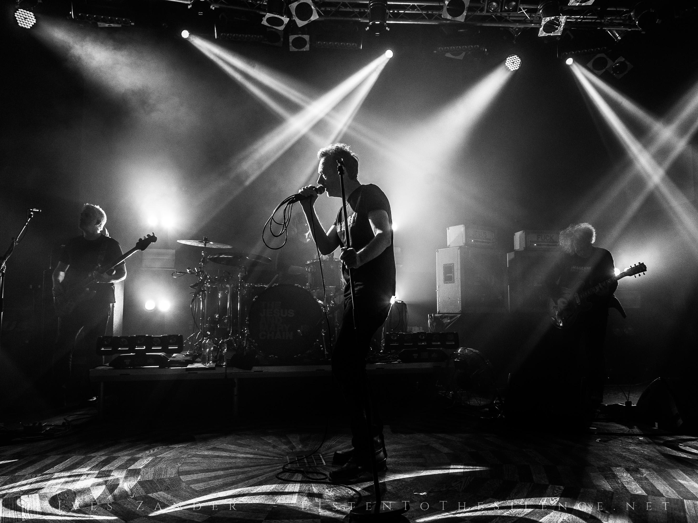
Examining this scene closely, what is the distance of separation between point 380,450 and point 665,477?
1.69 metres

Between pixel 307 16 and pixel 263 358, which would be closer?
pixel 263 358

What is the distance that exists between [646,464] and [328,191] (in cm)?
271

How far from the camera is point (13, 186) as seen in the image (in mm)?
7079

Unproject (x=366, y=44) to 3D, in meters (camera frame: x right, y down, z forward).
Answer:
(0.26, -3.31, 7.06)

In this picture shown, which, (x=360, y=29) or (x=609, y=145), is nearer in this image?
(x=360, y=29)

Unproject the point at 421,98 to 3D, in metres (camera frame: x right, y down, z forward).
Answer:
(1.43, -3.20, 9.12)

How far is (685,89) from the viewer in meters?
7.71

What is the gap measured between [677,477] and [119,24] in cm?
806

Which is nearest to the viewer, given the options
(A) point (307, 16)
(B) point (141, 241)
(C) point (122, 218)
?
(B) point (141, 241)

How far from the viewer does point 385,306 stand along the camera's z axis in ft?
9.26

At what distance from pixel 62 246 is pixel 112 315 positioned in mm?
1223

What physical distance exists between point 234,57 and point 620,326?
7892 millimetres

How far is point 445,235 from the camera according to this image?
354 inches

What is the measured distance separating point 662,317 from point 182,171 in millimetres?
8300

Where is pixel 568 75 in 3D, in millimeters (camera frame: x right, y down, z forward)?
(4113, -3486, 8696)

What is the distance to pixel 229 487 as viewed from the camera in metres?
2.58

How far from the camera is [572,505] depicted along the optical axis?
228 centimetres

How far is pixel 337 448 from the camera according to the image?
11.2 ft

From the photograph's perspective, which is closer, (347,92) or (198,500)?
(198,500)

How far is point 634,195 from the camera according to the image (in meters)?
8.10

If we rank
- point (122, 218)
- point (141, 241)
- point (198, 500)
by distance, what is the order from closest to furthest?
point (198, 500) < point (141, 241) < point (122, 218)

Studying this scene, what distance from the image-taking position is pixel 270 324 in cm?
502
